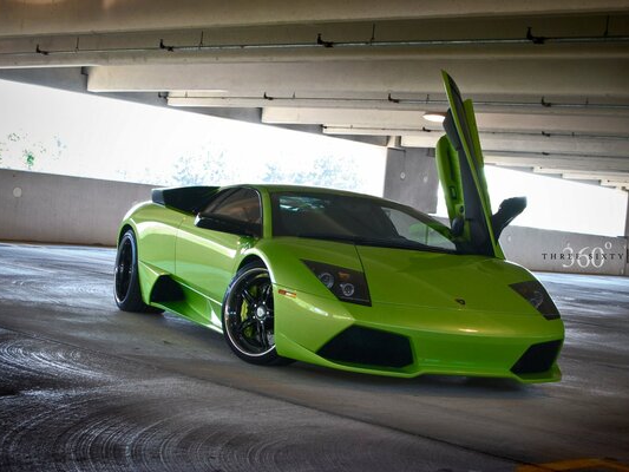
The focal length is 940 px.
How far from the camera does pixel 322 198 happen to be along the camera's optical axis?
6.06 meters

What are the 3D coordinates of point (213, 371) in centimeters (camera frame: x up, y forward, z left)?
(-72, 503, 54)

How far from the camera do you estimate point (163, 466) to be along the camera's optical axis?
3.15m

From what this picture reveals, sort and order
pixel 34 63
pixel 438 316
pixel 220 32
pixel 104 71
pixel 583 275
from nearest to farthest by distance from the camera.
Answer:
pixel 438 316 < pixel 220 32 < pixel 34 63 < pixel 104 71 < pixel 583 275

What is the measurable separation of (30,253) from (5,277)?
544 centimetres

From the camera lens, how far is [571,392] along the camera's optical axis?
543cm

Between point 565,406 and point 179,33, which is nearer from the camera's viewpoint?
point 565,406

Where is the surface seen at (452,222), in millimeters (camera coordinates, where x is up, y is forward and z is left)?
(89, 6174, -906)

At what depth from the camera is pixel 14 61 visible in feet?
65.7

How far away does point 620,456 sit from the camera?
150 inches

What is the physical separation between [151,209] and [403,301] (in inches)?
111

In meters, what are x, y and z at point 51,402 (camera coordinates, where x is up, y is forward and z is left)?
(-0.70, 3.96, 1.10)

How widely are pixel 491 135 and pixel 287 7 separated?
47.5 ft

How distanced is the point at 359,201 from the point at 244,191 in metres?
0.77

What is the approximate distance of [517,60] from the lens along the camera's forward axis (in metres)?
16.0

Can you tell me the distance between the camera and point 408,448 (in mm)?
3616

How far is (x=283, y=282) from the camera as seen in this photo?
5042 mm

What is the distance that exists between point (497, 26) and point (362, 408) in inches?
381

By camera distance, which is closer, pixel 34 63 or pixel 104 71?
pixel 34 63

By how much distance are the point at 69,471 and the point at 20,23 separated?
46.0ft

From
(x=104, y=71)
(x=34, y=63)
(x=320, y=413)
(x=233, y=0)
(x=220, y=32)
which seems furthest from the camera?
(x=104, y=71)

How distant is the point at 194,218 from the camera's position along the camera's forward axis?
643 centimetres

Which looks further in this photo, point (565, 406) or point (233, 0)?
point (233, 0)
